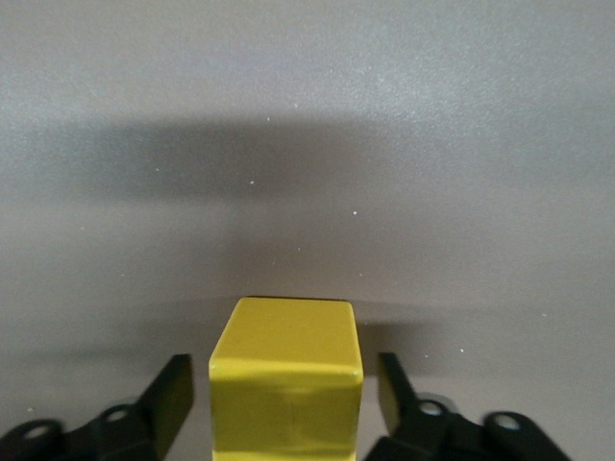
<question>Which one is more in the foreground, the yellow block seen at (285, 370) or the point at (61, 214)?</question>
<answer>The yellow block seen at (285, 370).</answer>
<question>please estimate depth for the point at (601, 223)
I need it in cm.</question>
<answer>About 15.2 centimeters.</answer>
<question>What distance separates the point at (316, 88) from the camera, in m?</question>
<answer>About 0.142 meters.</answer>
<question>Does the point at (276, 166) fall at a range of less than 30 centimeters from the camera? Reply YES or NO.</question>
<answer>YES.</answer>
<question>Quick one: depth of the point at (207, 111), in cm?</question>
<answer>About 14.6 centimeters.</answer>
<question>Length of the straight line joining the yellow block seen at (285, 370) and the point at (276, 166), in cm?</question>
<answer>About 7.8 centimeters.</answer>
